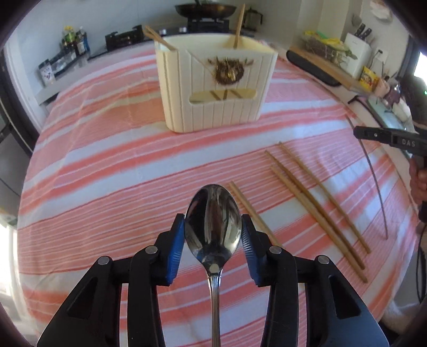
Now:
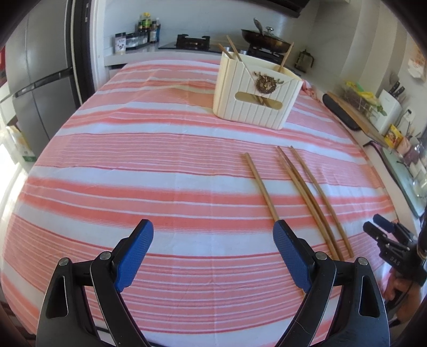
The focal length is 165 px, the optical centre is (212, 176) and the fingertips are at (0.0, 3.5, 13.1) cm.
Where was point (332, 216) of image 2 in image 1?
[344, 218]
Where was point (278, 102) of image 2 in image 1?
[251, 89]
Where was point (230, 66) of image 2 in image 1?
[170, 63]
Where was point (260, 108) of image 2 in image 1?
[228, 103]
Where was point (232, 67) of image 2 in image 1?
[172, 63]
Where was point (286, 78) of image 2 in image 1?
[255, 56]
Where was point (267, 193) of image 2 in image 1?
[270, 232]
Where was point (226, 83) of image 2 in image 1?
[171, 86]
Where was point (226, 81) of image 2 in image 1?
[170, 83]
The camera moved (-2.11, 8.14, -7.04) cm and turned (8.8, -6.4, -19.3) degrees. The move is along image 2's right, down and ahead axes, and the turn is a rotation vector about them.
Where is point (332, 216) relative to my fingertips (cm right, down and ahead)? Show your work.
Same point in image 1: (344, 218)
Lens distortion: too large to triangulate
Estimated depth ≈ 20.6 cm
Right of the camera ≈ 19.1 cm
Down from the camera ≈ 6.2 cm
From the fingertips = (right, down, depth) - fingertips = (19.1, 6.2, 20.6) - (0.0, 3.5, 13.1) = (19.1, 2.7, 7.5) cm
Between the fingers? no
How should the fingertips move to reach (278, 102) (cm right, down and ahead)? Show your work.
Same point in image 1: (251, 89)
Lens distortion: too large to triangulate
Estimated depth ≈ 27.4 cm
Right of the camera ≈ 12.7 cm
Down from the camera ≈ -14.3 cm
From the fingertips = (right, down, depth) - fingertips = (12.7, -14.3, 27.4) - (0.0, 3.5, 13.1) = (12.7, -17.8, 14.3) cm
Between the fingers? no
